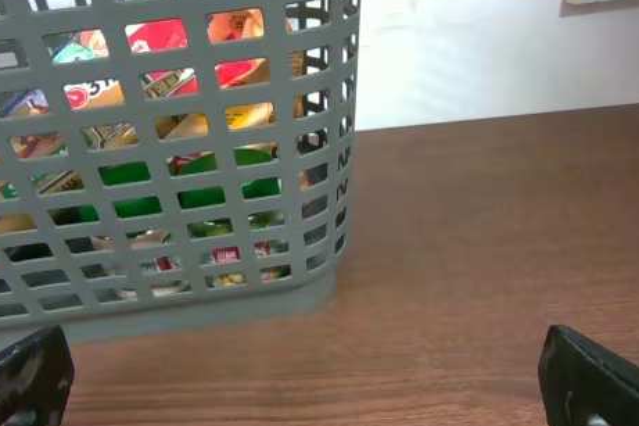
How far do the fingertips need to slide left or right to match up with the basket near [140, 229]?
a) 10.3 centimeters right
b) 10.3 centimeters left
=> b)
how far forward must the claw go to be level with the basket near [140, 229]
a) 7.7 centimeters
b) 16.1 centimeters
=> b)
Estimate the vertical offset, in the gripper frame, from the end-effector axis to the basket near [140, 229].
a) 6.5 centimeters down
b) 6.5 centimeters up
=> a)
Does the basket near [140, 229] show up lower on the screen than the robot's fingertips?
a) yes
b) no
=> b)
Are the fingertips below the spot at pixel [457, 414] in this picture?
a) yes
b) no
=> b)
